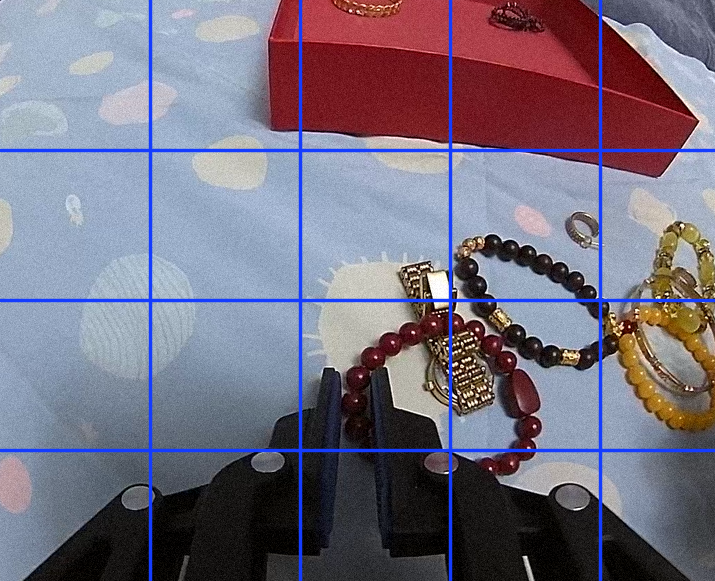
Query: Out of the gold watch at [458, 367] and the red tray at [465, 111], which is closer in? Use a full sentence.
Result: Checking the gold watch at [458, 367] against the red tray at [465, 111], the one with less depth is the gold watch.
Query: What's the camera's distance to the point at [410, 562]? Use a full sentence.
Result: The point at [410, 562] lies at roughly 105 mm from the camera.
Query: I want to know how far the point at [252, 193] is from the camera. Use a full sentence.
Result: The distance from the camera to the point at [252, 193] is 168 mm.
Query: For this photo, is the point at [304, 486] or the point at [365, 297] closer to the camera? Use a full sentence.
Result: For the point at [304, 486] versus the point at [365, 297], closer to the camera is the point at [304, 486].
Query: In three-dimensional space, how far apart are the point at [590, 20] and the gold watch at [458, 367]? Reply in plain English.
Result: Straight-line distance, the point at [590, 20] to the gold watch at [458, 367]: 318 mm.
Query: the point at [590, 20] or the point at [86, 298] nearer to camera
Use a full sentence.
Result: The nearer to the camera, of the point at [590, 20] and the point at [86, 298], is the point at [86, 298].
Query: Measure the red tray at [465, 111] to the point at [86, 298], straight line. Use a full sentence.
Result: The distance of the red tray at [465, 111] from the point at [86, 298] is about 180 mm.
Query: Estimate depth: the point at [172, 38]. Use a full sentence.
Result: The z-distance from the camera to the point at [172, 38] is 236 mm.
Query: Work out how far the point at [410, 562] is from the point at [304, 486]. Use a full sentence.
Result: Measured in 3D, the distance from the point at [410, 562] to the point at [304, 486] is 57 mm.
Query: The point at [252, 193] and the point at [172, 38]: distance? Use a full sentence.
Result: The actual distance between the point at [252, 193] and the point at [172, 38] is close to 172 mm.
